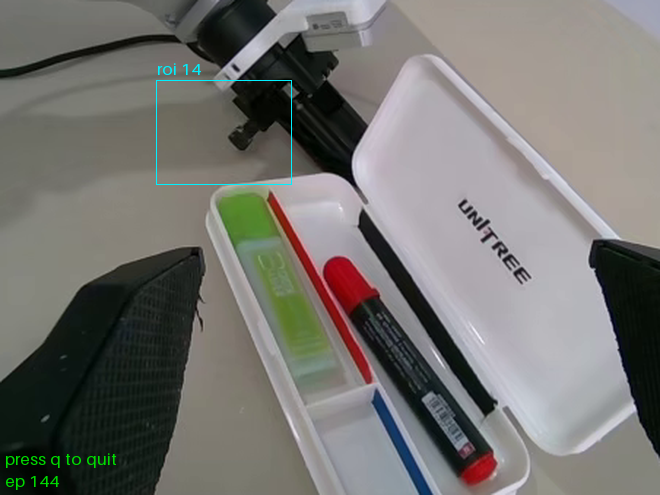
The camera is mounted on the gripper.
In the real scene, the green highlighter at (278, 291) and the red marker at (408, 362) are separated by 0.071 metres, point to point.
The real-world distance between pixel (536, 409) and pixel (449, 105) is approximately 0.153 metres.
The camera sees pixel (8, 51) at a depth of 0.406 metres.
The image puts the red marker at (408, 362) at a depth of 0.271 metres.
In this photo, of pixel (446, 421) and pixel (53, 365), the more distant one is pixel (446, 421).
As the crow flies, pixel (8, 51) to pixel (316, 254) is 0.273 metres.
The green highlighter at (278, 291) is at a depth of 0.286 metres.
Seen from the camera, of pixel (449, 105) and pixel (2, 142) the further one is pixel (2, 142).
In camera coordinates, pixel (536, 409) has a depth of 0.265 metres.
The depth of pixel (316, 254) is 0.325 metres.
